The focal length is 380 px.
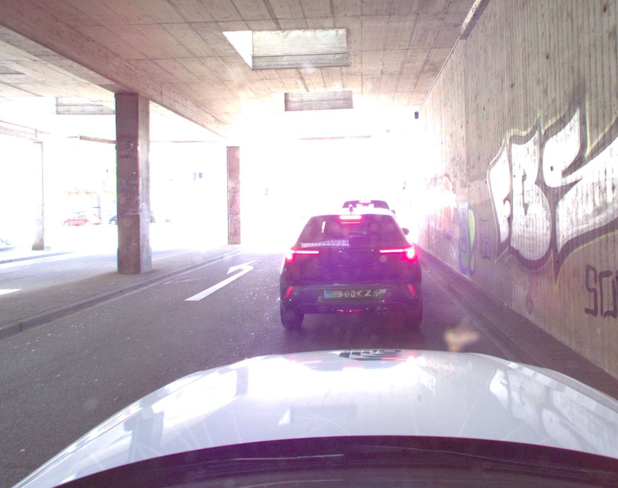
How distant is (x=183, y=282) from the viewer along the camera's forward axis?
863cm

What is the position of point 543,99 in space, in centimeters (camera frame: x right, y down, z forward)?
(264, -159, 376)

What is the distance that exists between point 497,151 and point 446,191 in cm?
351

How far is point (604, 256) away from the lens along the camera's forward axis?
290cm

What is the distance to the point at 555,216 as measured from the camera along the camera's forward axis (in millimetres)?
3678

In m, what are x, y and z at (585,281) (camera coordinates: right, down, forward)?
(2.53, 0.35, 3.15)

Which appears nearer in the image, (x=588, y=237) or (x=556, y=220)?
(x=588, y=237)

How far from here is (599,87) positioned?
2.78 meters

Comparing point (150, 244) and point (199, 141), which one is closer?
point (150, 244)

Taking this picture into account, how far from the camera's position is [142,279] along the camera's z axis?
28.2 feet

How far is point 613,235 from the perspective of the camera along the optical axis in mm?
2774

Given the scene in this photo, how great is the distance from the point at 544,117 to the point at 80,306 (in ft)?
23.3

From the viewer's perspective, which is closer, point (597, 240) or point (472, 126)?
point (597, 240)

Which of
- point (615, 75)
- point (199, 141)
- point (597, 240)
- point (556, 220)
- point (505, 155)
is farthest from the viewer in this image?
point (199, 141)

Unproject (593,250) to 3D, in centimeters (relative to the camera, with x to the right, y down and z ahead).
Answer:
(254, 7, 305)

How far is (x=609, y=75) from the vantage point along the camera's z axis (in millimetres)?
2644

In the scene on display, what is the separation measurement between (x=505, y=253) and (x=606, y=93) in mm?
2829

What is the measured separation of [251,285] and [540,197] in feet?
18.4

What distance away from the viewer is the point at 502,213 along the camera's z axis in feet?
17.0

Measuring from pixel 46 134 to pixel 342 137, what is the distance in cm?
1242

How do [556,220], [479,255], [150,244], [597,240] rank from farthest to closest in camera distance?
[150,244], [479,255], [556,220], [597,240]

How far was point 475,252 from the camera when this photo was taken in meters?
6.58

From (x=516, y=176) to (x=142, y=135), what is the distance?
26.6ft
